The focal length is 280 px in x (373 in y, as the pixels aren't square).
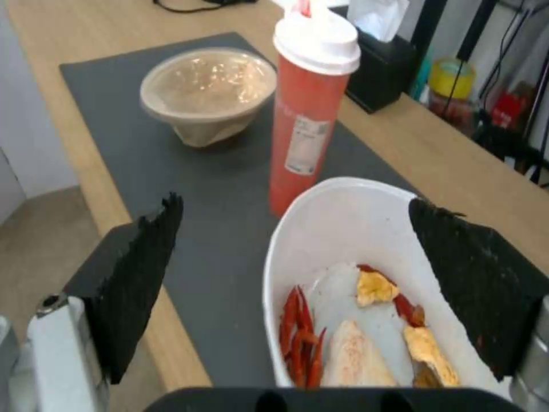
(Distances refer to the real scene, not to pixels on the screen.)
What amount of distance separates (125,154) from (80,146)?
0.072m

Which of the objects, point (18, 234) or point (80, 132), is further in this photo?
point (18, 234)

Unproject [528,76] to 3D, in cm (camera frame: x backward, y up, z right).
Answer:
(-213.6, 74.5, 196.6)

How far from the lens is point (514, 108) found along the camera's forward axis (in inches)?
81.37

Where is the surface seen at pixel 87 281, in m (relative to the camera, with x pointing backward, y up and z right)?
(-0.077, -0.016, -0.053)

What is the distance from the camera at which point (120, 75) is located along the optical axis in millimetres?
551

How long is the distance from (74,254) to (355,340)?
1.301 meters

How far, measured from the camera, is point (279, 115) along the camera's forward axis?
1.022 feet

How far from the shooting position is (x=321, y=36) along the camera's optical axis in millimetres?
261

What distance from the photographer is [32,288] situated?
41.54 inches

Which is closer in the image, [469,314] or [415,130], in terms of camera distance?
[469,314]

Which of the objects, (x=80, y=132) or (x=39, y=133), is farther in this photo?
(x=39, y=133)

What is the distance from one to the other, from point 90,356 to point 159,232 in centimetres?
4.0

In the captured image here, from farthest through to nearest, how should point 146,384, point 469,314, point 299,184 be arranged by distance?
1. point 146,384
2. point 299,184
3. point 469,314

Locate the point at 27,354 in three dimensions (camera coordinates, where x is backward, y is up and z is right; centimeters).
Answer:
(-6.7, -2.7, -6.0)

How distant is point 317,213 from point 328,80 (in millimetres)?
109

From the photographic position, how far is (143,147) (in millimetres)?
453

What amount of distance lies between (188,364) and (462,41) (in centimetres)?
134.3

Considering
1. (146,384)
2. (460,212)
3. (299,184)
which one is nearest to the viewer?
(299,184)

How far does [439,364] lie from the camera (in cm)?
27.7

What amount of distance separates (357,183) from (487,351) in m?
0.237

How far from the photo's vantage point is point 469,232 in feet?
0.301

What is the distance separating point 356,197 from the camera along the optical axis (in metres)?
0.320
